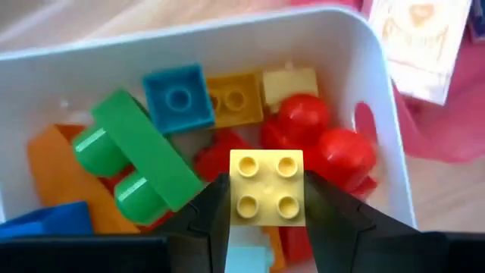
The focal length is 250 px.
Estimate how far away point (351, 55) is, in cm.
11.9
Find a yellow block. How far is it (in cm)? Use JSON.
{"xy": [267, 188], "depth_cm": 10.2}
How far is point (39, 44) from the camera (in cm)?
17.6
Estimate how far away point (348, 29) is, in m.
0.109
